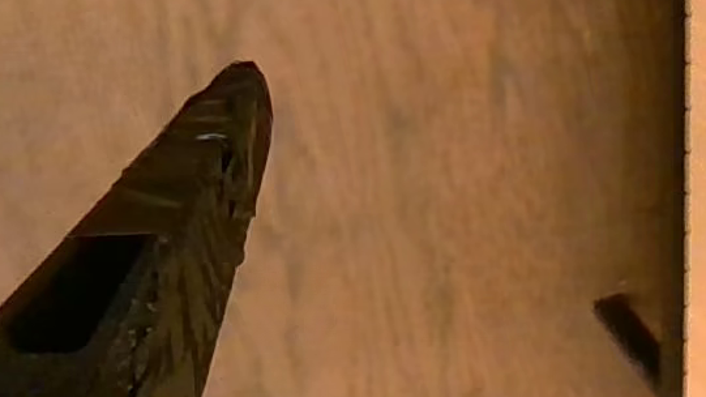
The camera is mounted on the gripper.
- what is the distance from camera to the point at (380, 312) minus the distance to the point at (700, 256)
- Estimated 14.3 centimetres.
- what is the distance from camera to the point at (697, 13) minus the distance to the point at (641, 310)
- Estimated -20.4 centimetres.
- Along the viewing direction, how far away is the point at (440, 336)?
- Roughly 53.1 centimetres from the viewpoint.
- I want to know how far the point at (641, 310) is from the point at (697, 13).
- 25.7 centimetres
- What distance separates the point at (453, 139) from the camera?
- Somewhere near 47.2 centimetres.
